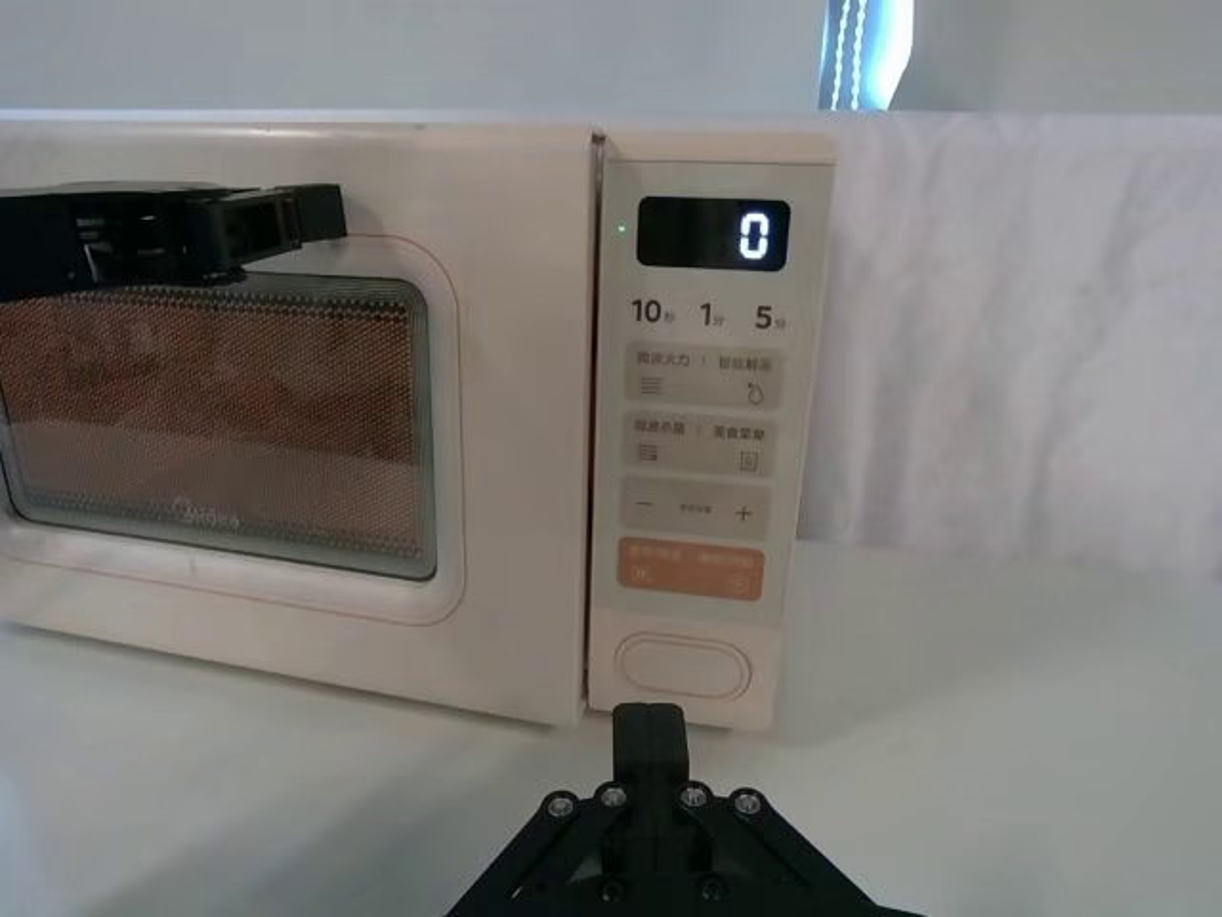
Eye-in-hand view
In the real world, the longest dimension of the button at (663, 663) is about 5.6 centimetres.
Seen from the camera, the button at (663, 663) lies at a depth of 32.1 centimetres.
